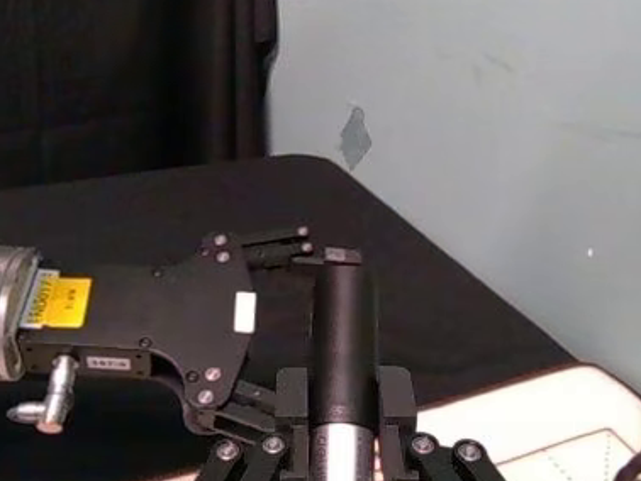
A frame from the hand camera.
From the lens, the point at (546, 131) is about 479 mm away.
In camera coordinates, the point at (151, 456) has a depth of 384 mm.
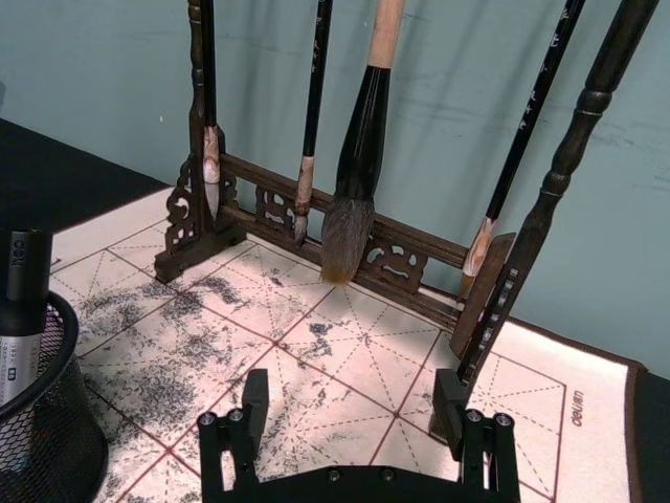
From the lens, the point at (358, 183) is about 240 mm away.
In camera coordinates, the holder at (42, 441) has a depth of 165 mm.
